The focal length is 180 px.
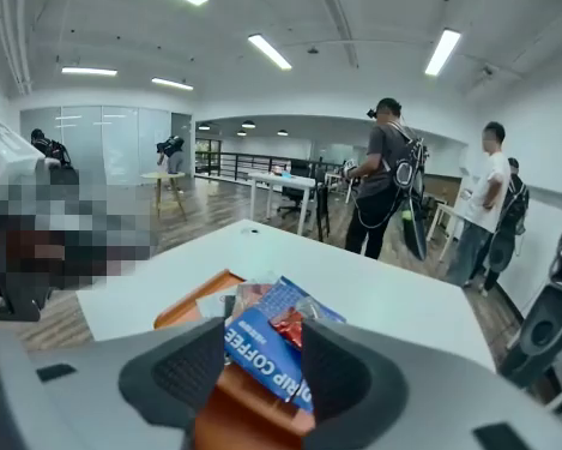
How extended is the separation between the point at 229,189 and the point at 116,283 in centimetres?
480.0

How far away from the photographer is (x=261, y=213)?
319.9 centimetres

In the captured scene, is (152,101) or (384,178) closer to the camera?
(384,178)

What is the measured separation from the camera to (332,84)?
11.581 ft

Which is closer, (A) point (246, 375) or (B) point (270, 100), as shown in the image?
(A) point (246, 375)

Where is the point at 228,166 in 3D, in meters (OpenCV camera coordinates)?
(-1.610, -1.830, 5.318)

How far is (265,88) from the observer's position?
410.7cm

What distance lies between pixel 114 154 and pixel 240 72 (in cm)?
407.2

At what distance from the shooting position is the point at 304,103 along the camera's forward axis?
3968mm

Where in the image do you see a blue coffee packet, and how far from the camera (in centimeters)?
[265,360], 12.4 centimeters

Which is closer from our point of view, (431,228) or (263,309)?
(263,309)

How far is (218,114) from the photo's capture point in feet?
16.179

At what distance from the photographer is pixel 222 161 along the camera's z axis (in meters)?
5.310

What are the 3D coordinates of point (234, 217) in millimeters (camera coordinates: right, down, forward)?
(-758, -118, 2879)

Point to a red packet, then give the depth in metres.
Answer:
(289,329), 0.151 metres

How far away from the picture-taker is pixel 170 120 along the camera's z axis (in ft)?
15.272

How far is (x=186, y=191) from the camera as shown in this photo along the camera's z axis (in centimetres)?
412.6

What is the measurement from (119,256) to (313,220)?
106.89 inches

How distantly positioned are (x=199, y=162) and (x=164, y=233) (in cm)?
414.4
